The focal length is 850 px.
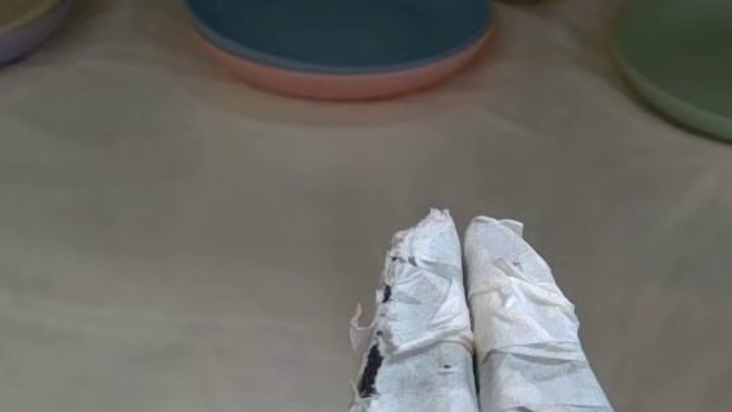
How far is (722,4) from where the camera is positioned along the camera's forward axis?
1.947ft

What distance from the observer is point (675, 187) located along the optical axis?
0.46 m

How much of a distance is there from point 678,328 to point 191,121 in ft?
0.98

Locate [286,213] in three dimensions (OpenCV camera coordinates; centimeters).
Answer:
(-4.1, 0.5, 44.8)

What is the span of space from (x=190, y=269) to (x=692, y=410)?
305 millimetres

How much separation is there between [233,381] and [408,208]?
140mm

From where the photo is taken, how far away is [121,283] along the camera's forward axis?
45.8 centimetres

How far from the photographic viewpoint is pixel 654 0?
585 mm

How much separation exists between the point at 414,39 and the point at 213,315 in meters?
0.21

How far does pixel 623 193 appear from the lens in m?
0.46

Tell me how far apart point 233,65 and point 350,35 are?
0.09 meters

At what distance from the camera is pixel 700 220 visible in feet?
1.50

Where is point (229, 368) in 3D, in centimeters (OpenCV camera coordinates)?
(-7.6, 9.2, 47.3)

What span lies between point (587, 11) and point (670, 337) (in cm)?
23.6

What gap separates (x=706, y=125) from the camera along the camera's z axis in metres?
0.47

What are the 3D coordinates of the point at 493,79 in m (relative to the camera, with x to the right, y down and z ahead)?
(0.077, -0.075, 0.517)

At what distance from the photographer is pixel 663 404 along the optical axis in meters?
0.49

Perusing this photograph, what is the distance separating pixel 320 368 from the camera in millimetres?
477
